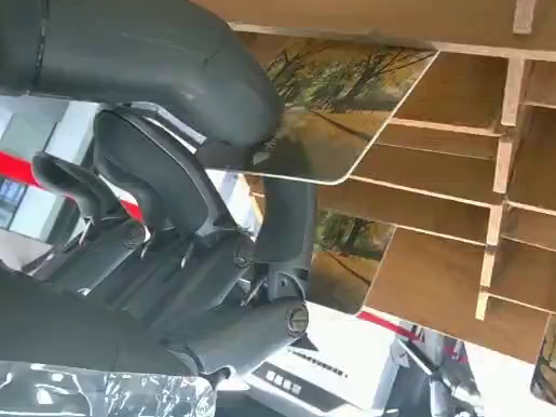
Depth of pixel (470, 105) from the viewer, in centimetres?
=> 11.8 centimetres.
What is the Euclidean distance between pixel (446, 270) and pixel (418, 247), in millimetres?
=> 15 millimetres.
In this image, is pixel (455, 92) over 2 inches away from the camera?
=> Yes.
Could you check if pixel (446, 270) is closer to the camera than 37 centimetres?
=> Yes.
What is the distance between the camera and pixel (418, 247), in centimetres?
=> 20.2 centimetres.
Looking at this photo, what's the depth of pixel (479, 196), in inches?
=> 5.1 inches.
